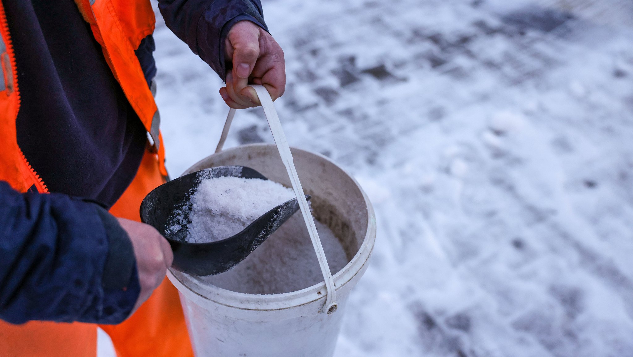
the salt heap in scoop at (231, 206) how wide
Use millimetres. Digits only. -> 87
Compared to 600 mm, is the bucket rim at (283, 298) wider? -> No
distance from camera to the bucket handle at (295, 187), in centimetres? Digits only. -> 58.7
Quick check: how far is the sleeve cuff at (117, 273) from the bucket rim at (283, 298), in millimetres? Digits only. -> 212
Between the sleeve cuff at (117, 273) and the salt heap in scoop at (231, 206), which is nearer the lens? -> sleeve cuff
